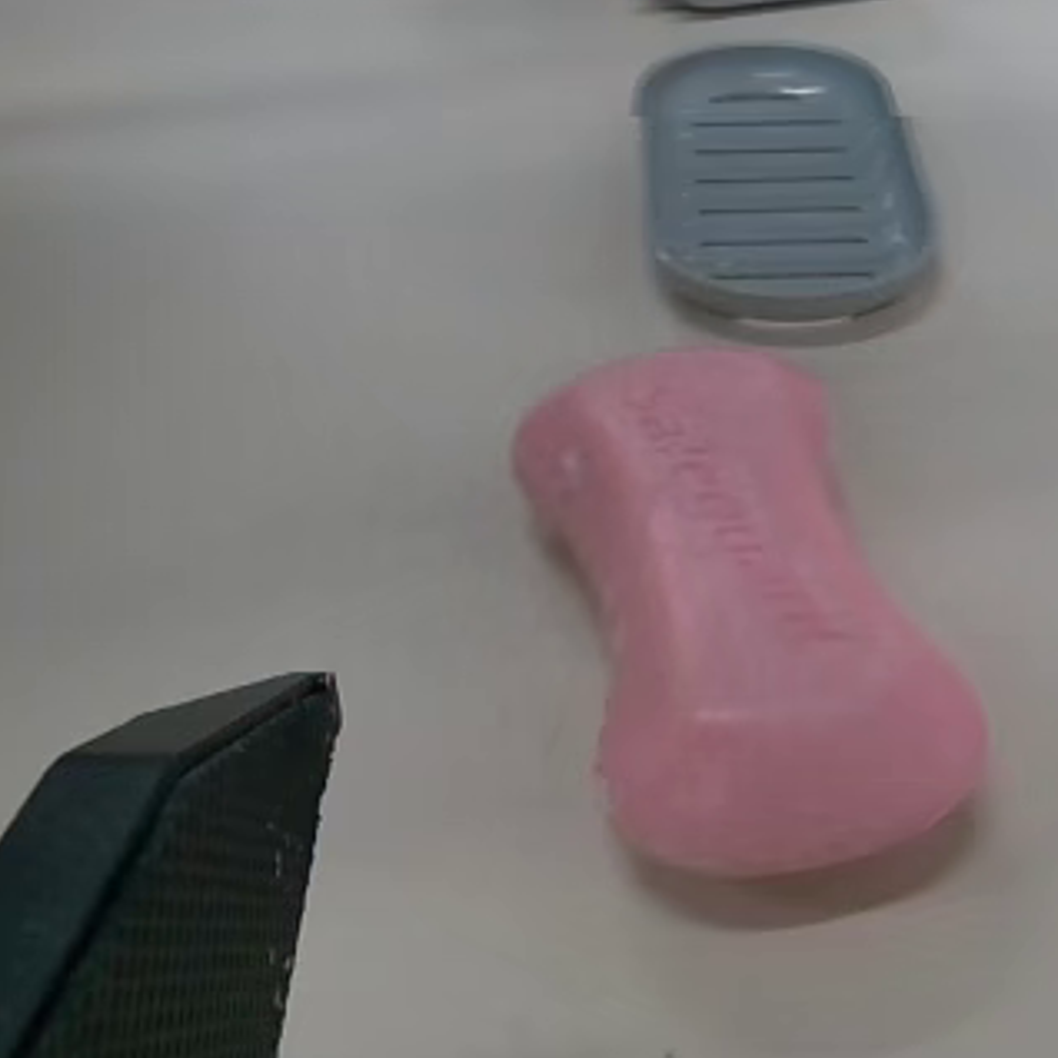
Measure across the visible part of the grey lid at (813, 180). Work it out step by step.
Physical size ≈ 5.5 cm
Edges: (652, 196), (916, 170)
Size in pixels = √((916 − 652)² + (196 − 170)²) = 265 px
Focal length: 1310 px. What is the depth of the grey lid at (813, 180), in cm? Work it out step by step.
Distance = focal length × physical size / size in pixels = 1310 × 5.5 / 265 = 27.2 cm
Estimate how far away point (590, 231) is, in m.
0.26
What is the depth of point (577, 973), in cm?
16.1
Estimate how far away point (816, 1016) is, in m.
0.16
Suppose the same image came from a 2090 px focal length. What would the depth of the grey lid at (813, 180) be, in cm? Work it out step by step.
Distance = focal length × physical size / size in pixels = 2090 × 5.5 / 265 = 43.4 cm
